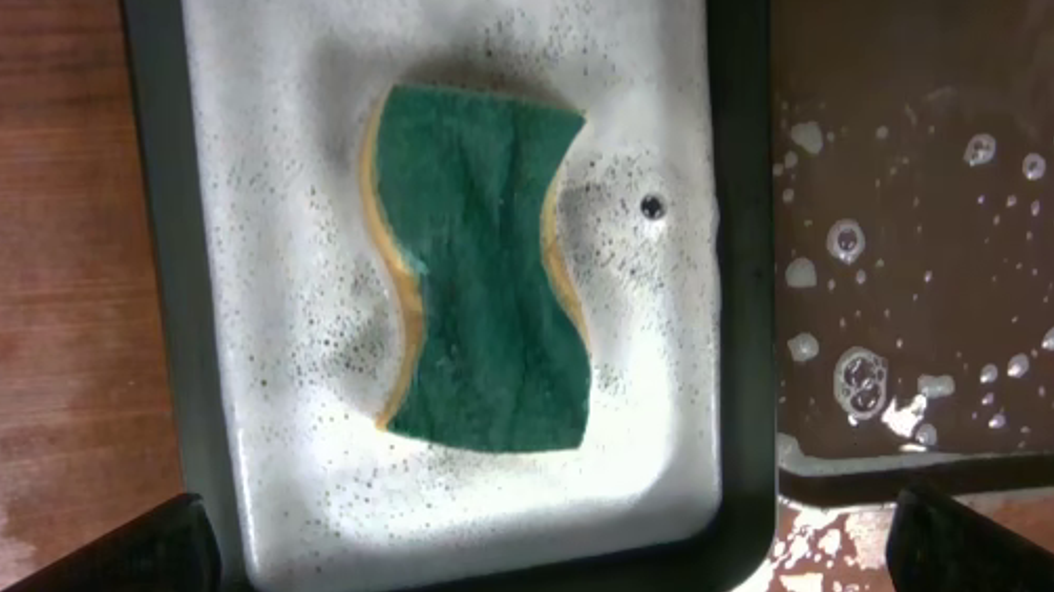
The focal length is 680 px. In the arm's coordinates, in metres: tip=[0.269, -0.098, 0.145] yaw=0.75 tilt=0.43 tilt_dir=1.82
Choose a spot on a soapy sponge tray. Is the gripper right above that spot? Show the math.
Soapy sponge tray: pixel (244, 158)
Spot straight below the gripper: (470, 358)
Error right in the image: about -0.072 m
Error up in the image: about 0.064 m
Image right, in the arm's axes = (cos(yaw), sin(yaw)) = (cos(0.75), sin(0.75)) = (0.732, 0.682)
Image up, in the arm's axes = (-sin(yaw), cos(yaw)) = (-0.682, 0.732)
Move = error right * image right + error up * image up = -0.072 * (0.732, 0.682) + 0.064 * (-0.682, 0.732) = (-0.096, -0.002) m
Goal = tip + move = (0.269, -0.098) + (-0.096, -0.002) = (0.173, -0.100) m
Length of the move = sqrt((-0.096)^2 + (-0.002)^2) = 0.096 m
Lined up (within 0.02 m)? 0.096 >= 0.02, so no
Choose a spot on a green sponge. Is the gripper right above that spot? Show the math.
Green sponge: pixel (483, 267)
Spot straight below the gripper: (470, 358)
Error right in the image: about 0.004 m
Error up in the image: about 0.029 m
Image right, in the arm's axes = (cos(yaw), sin(yaw)) = (cos(0.75), sin(0.75)) = (0.732, 0.682)
Image up, in the arm's axes = (-sin(yaw), cos(yaw)) = (-0.682, 0.732)
Move = error right * image right + error up * image up = 0.004 * (0.732, 0.682) + 0.029 * (-0.682, 0.732) = (-0.017, 0.024) m
Goal = tip + move = (0.269, -0.098) + (-0.017, 0.024) = (0.252, -0.074) m
Length of the move = sqrt((-0.017)^2 + 0.024^2) = 0.029 m
Lined up (within 0.02 m)? 0.029 >= 0.02, so no
